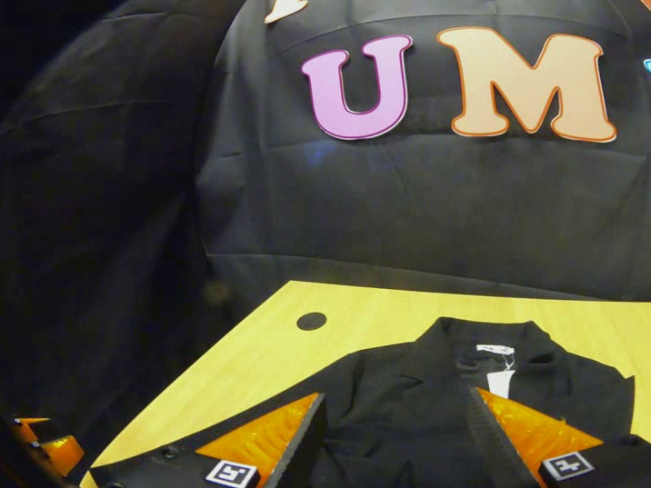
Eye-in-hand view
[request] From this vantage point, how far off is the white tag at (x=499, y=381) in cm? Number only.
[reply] 29
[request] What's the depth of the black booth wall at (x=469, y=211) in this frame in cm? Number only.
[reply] 60
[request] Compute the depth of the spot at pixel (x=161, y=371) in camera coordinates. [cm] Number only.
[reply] 83
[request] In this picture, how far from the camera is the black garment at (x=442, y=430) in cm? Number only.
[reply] 23
